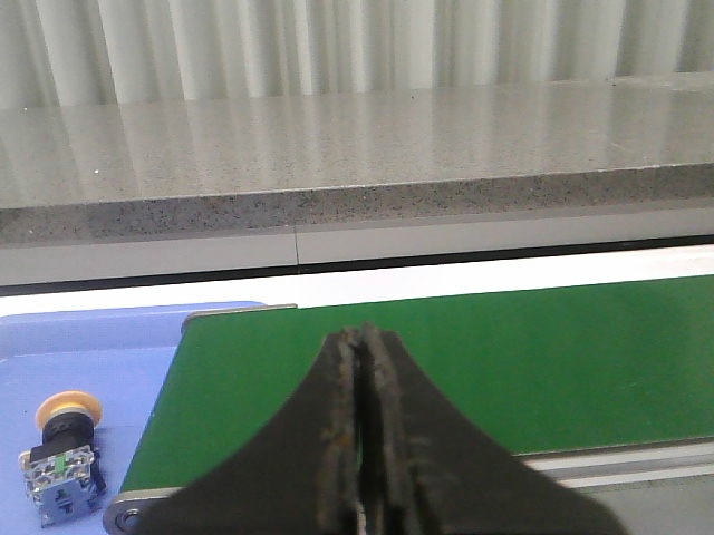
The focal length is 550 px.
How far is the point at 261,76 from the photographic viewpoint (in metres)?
1.028

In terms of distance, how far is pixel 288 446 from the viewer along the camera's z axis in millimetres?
69

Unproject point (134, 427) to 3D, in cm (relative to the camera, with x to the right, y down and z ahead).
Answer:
(-15.3, 12.6, 37.7)

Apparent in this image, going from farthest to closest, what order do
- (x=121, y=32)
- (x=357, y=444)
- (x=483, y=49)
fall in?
(x=483, y=49), (x=121, y=32), (x=357, y=444)

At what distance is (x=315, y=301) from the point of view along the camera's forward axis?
1.699ft

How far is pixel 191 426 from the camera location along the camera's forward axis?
0.929ft

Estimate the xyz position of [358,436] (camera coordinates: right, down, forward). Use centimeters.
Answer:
(0.0, 3.1, 8.9)

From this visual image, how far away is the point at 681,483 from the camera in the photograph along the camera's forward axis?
0.262 metres

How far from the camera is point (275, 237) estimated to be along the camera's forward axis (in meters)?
0.562

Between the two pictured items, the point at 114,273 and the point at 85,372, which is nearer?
the point at 85,372

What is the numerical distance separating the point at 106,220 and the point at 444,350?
0.370 m

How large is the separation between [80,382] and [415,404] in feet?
1.358

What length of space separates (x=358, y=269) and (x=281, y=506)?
532 mm

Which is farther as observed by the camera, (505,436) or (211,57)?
(211,57)

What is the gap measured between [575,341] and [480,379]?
70mm

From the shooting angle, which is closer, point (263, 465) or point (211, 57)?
point (263, 465)

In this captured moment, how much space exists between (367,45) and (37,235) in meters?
0.701

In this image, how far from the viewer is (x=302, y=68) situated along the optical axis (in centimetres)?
102.6

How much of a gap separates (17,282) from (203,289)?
0.618 feet

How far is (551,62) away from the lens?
1.085 metres

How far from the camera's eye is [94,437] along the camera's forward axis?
370mm

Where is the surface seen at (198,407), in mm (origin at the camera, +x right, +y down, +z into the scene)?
(-86, 89, 296)

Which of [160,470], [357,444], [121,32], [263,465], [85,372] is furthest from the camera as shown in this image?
[121,32]
